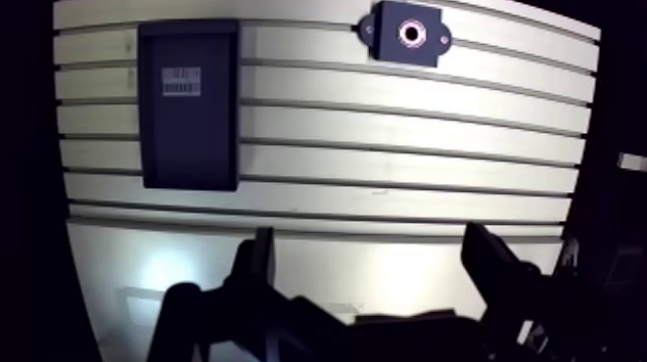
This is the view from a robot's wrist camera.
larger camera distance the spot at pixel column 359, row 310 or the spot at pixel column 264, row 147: spot at pixel column 359, row 310
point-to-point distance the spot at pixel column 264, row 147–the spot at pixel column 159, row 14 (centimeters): 22
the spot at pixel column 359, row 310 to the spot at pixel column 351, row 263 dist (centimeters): 9
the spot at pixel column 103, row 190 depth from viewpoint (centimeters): 50
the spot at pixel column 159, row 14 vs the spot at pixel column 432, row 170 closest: spot at pixel column 159, row 14
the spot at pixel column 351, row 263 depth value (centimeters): 55
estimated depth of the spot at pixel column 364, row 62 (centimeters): 47
